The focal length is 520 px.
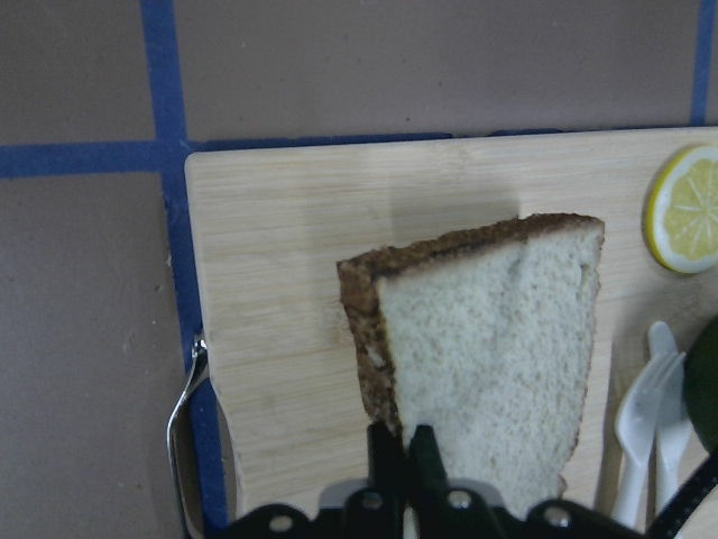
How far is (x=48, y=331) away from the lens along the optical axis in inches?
7.04

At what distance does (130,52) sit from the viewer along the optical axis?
0.552ft

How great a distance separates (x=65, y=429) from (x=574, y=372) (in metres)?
0.182

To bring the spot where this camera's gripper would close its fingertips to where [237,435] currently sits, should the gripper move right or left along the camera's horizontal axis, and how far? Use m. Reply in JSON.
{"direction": "left", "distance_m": 0.058}

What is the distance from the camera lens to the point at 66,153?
0.169 metres

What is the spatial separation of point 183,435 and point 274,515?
10.9 centimetres

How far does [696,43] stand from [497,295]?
0.180 meters

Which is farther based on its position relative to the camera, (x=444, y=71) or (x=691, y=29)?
(x=691, y=29)

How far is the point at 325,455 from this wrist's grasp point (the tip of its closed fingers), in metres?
0.052

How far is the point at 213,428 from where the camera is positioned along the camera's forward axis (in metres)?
0.203

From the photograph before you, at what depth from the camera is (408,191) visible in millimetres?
194

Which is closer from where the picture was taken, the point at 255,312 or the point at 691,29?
the point at 255,312

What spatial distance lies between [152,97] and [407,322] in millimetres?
114

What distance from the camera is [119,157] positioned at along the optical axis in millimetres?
174

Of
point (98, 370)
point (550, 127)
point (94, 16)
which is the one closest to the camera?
point (94, 16)

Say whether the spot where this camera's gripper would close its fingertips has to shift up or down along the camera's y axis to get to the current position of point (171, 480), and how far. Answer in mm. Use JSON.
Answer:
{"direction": "down", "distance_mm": 25}

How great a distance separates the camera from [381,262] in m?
0.138

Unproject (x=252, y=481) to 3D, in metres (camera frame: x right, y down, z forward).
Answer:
(-0.041, 0.080, 0.197)

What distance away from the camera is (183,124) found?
0.584ft

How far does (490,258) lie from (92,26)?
0.143 metres

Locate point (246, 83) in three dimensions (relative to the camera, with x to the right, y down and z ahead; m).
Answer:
(-0.040, -0.065, 0.182)

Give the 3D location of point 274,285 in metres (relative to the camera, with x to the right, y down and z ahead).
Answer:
(-0.031, 0.006, 0.185)

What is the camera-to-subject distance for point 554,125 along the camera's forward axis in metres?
0.224

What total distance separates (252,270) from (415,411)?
0.076 meters

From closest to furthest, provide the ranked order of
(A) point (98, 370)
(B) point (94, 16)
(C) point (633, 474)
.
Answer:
(B) point (94, 16), (A) point (98, 370), (C) point (633, 474)

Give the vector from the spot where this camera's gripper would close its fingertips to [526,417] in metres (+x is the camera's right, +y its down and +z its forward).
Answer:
(0.042, -0.009, 0.010)

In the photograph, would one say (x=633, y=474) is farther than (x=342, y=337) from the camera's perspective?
Yes
